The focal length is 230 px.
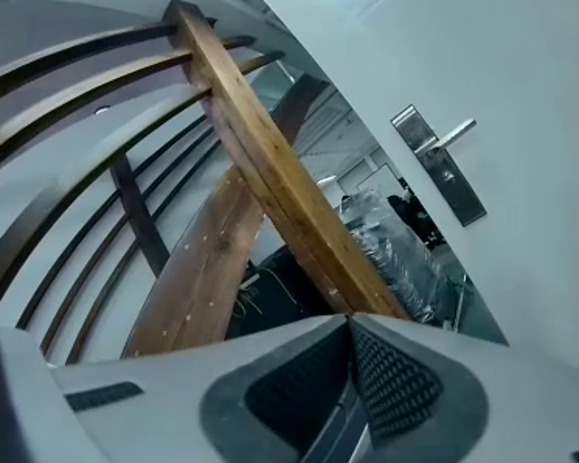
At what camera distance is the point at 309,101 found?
171.3cm

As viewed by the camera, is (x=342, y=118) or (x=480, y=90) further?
(x=342, y=118)

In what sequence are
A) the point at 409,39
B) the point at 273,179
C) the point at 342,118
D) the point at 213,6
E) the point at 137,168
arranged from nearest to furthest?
the point at 409,39
the point at 273,179
the point at 213,6
the point at 137,168
the point at 342,118

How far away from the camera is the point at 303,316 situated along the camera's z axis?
4.022 feet

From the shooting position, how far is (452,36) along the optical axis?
13.86 inches

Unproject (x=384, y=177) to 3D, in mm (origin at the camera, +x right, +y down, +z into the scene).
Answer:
(1565, -892, 3625)

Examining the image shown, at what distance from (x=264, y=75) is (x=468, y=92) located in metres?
3.57

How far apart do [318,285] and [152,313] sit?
50.8 centimetres

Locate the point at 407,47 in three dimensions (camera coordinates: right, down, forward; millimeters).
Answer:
(269, -455, 423)

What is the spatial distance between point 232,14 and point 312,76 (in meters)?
1.17

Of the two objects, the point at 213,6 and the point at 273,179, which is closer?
the point at 273,179

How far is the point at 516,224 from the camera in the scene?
40.9 centimetres

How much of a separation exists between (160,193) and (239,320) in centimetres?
151.9

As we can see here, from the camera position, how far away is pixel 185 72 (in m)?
0.89

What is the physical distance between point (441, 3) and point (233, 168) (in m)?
0.83

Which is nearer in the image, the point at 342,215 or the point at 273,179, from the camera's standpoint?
the point at 273,179

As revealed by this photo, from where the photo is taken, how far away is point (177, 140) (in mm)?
2338

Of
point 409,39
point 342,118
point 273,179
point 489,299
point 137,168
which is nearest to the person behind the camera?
point 409,39

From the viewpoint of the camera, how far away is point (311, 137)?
146.23 inches

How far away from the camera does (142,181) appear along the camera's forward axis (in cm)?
195.4

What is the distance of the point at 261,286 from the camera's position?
1.23 meters

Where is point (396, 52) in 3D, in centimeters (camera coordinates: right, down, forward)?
(24.6, -44.8, 44.2)

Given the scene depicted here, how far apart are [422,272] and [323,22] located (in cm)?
137.4
